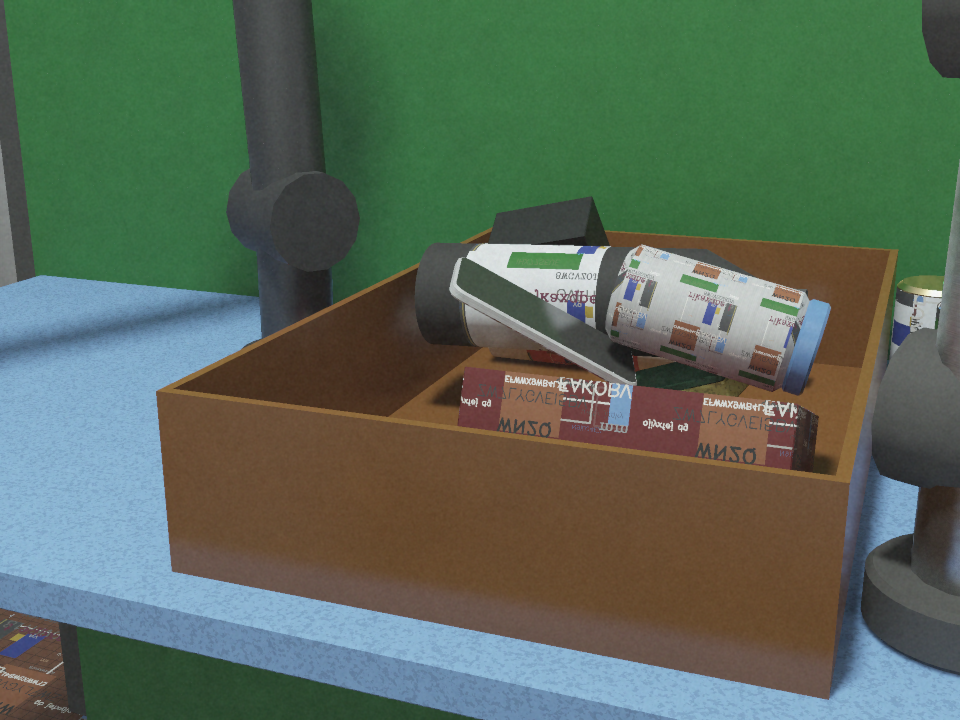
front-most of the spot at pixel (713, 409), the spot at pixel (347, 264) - The spot at pixel (713, 409)
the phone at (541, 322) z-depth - 33 inches
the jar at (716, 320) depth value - 32 inches
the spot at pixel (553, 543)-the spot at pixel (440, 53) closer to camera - The spot at pixel (553, 543)
